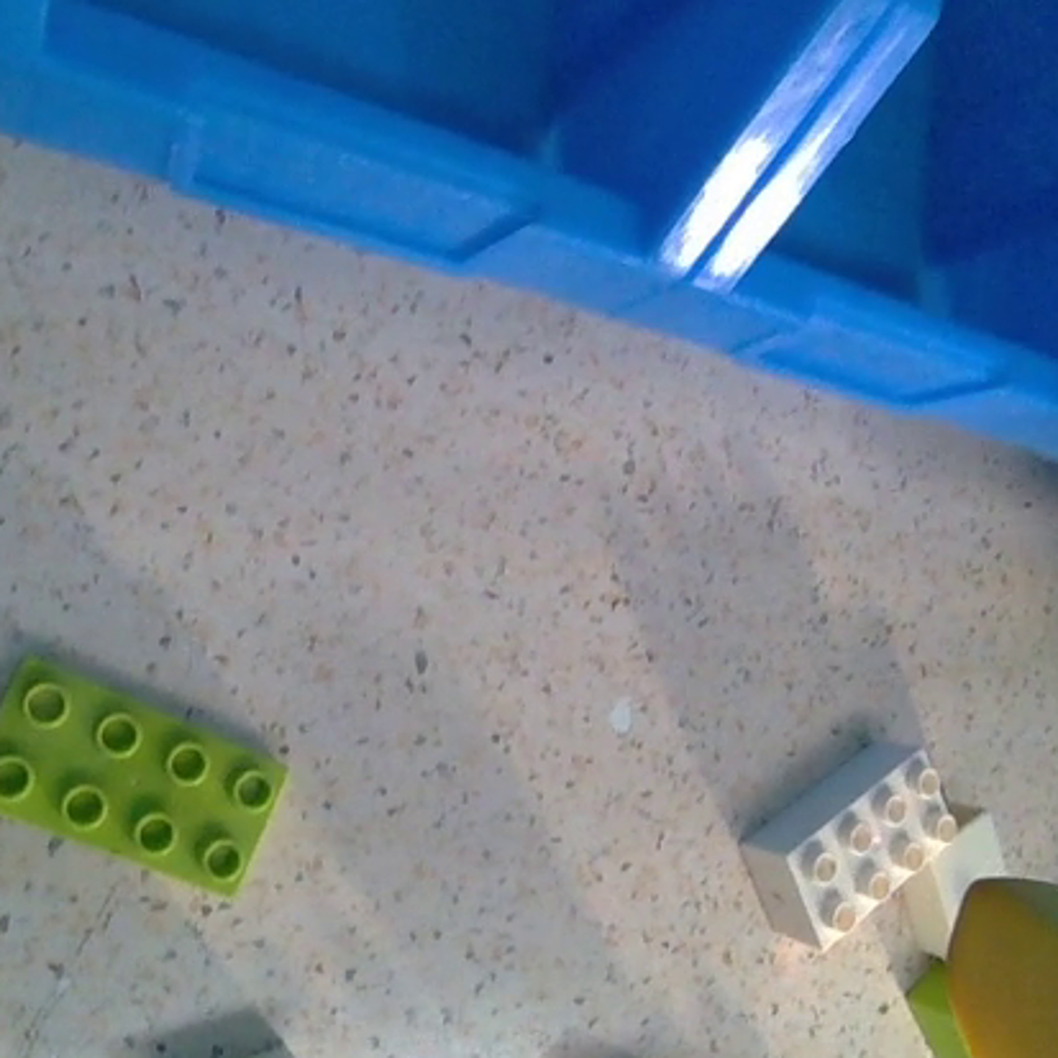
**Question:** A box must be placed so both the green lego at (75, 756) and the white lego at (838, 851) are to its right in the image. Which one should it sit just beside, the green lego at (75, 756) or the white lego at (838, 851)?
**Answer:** The green lego

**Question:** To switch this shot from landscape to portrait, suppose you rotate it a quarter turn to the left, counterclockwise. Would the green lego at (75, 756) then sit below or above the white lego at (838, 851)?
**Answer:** Below

